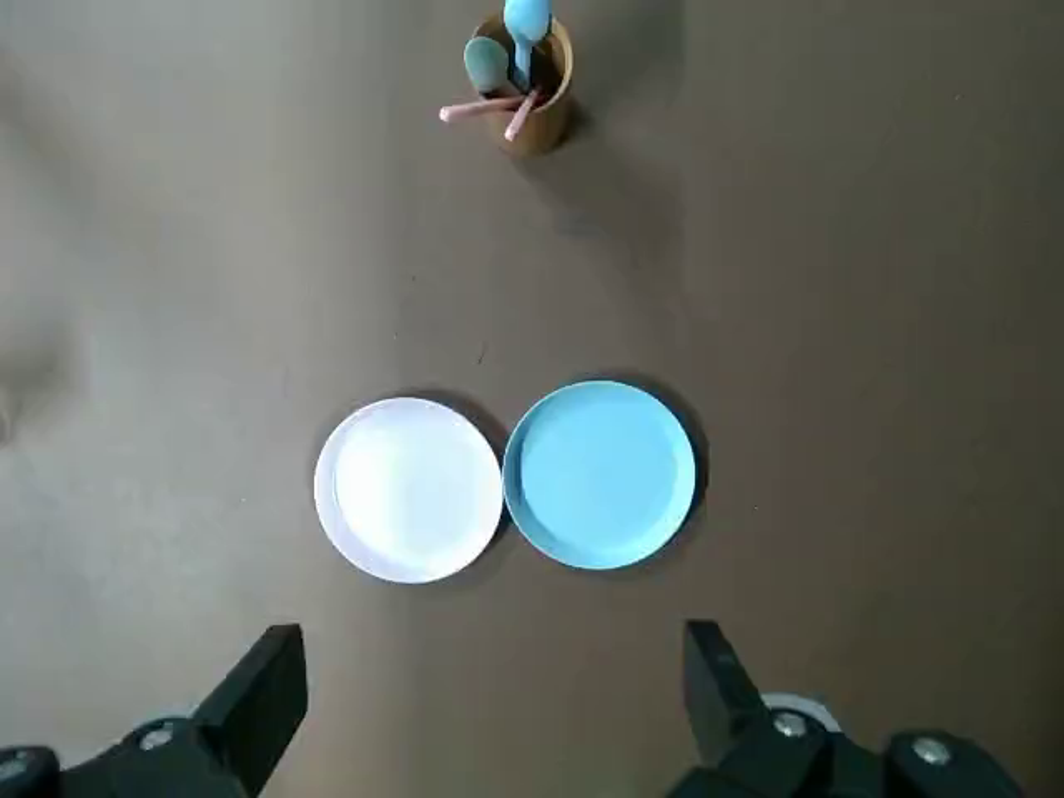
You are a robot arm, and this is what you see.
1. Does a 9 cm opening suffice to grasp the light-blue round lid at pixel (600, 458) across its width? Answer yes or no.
No
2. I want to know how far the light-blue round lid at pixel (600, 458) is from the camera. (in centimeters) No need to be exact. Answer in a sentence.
The z-distance from the camera to the light-blue round lid at pixel (600, 458) is 63 cm.
